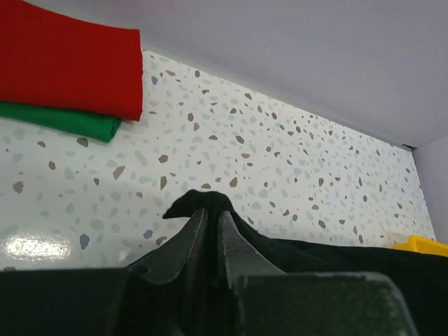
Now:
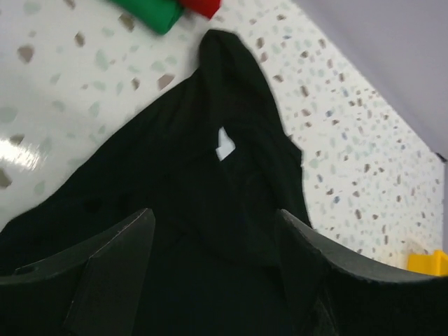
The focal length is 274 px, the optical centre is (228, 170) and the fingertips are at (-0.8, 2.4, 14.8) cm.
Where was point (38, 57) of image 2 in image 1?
[26, 187]
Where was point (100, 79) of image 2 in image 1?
[70, 187]
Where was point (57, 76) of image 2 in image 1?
[40, 195]
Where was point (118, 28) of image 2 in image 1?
[77, 148]
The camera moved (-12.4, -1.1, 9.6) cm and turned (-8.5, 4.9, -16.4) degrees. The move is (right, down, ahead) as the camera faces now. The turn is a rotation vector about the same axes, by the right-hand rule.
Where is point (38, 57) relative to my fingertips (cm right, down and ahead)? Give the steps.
Same point in image 1: (26, 187)
Lens distortion: small
Corrected for the turn = (26, 187) rotated by (8.5, -4.9, 16.4) degrees = (-7, 80)
Disparity in x = -7 − 38 = -45 px
Pixels from centre = -7 − 228 = -235 px
Depth = (focal length × move right − pixels from centre × move ahead) ÷ disparity = (274 × (-12.4) − (-235) × 9.6) ÷ (-45) = (-3397.6 − (-2256)) ÷ (-45) = -1141.6 ÷ (-45) = 25.4 cm
Right of the camera ≈ -18.0 cm
Down from the camera ≈ -10.6 cm
Offset = (right, down, depth) − fingertips = (-18.0, -10.6, 25.4) − (-0.8, 2.4, 14.8) = (-17.2, -13.0, 10.6) cm
Between the fingers? no
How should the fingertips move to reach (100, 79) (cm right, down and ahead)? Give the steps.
Same point in image 1: (70, 187)
Lens distortion: small
Corrected for the turn = (70, 187) rotated by (8.5, -4.9, 16.4) degrees = (42, 94)
Disparity in x = 42 − 100 = -58 px
Pixels from centre = 42 − 228 = -186 px
Depth = (focal length × move right − pixels from centre × move ahead) ÷ disparity = (274 × (-12.4) − (-186) × 9.6) ÷ (-58) = (-3397.6 − (-1785.6)) ÷ (-58) = -1612 ÷ (-58) = 27.8 cm
Right of the camera ≈ -13.2 cm
Down from the camera ≈ -9.3 cm
Offset = (right, down, depth) − fingertips = (-13.2, -9.3, 27.8) − (-0.8, 2.4, 14.8) = (-12.4, -11.7, 13.0) cm
Between the fingers? no
